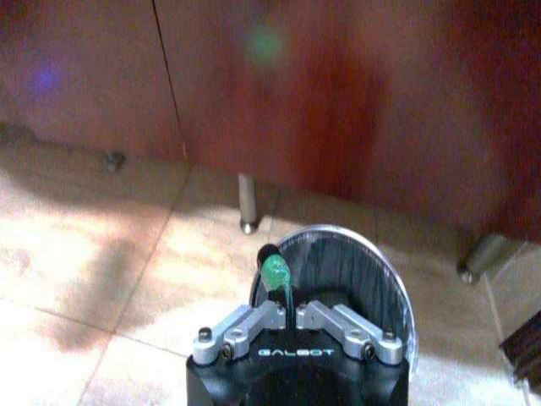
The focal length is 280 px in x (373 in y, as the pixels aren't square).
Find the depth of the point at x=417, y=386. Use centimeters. 58.7 centimeters
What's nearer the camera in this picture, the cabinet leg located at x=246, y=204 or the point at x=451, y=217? The point at x=451, y=217
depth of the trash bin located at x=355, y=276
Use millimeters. 478 millimeters
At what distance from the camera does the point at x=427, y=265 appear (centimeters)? 74.1 centimeters
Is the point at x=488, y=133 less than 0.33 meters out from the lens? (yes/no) No
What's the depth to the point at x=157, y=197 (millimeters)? 839 millimeters
